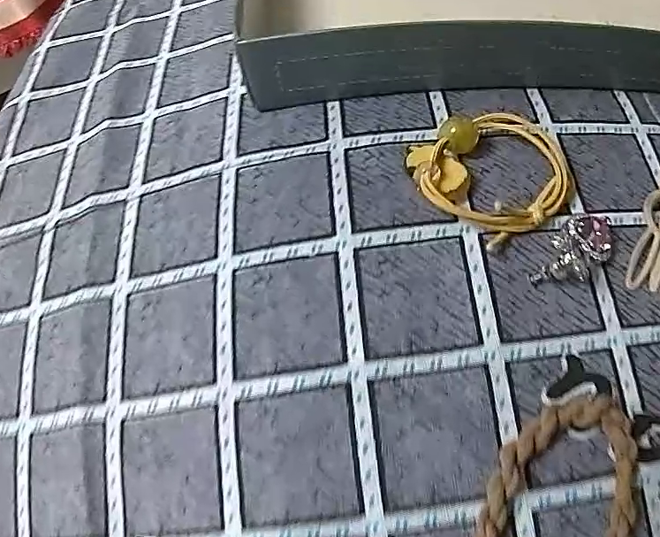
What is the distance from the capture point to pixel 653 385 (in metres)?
0.140

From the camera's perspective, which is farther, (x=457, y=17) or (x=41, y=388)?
(x=457, y=17)

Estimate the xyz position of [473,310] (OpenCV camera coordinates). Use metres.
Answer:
(0.043, 0.012, 0.159)

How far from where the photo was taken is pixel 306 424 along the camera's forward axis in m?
0.148

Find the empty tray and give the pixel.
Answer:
(537, 65)

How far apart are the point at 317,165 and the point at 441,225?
0.050 meters

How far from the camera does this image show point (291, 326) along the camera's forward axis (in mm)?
164

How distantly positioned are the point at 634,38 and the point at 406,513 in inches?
7.46

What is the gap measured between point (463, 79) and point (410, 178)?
5.2 centimetres

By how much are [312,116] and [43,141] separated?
131 mm

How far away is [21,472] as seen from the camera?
0.503 ft

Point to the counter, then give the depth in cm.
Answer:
(131, 330), 17.3 cm

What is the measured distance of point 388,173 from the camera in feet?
0.619

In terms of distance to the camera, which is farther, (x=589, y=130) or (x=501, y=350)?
(x=589, y=130)

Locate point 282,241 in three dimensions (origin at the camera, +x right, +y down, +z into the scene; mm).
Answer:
(-16, -9, 180)

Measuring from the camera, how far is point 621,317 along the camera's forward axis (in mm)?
152

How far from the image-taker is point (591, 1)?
0.765ft

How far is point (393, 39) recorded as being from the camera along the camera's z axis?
18.4cm

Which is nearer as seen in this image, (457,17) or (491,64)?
(491,64)
